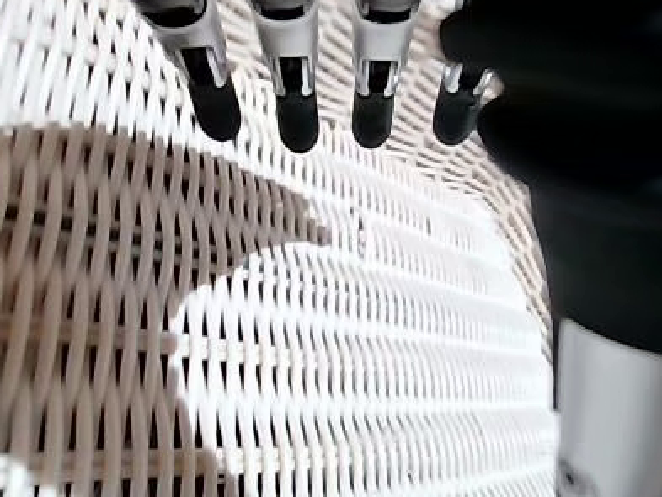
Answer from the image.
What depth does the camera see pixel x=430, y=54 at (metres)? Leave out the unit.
0.239
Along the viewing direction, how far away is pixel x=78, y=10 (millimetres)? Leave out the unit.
170
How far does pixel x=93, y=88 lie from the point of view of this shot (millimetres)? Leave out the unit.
162
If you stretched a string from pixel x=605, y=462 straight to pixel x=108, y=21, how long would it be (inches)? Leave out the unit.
7.3
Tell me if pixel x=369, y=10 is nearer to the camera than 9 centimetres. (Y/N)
N.
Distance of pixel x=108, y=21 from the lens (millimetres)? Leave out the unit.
177
